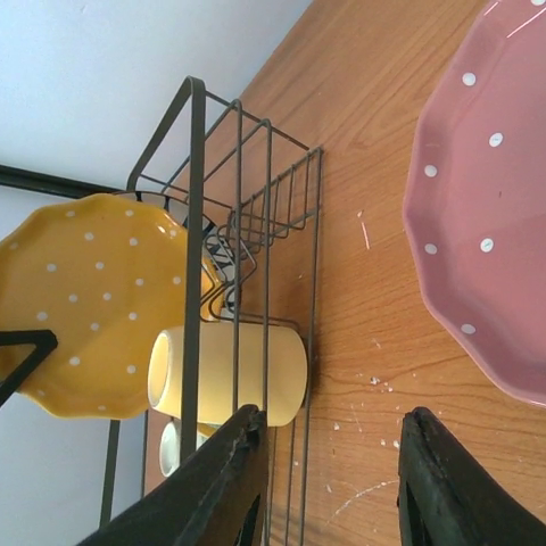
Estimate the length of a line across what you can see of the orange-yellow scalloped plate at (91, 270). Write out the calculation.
Real size ~ 19.0 cm
Opposite edges: (52, 413), (108, 195)
Size in the image = sqrt((108 - 52)**2 + (413 - 195)**2) = 225 px
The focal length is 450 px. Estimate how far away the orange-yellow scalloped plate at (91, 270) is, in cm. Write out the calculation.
Depth = focal length * real size / size in the image = 450 * 19.0 / 225 = 38.0 cm
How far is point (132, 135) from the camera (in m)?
0.700
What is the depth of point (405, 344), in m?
0.286
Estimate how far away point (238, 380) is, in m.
0.315
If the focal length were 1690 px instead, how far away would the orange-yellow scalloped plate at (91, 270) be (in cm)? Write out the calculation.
Depth = focal length * real size / size in the image = 1690 * 19.0 / 225 = 142.7 cm
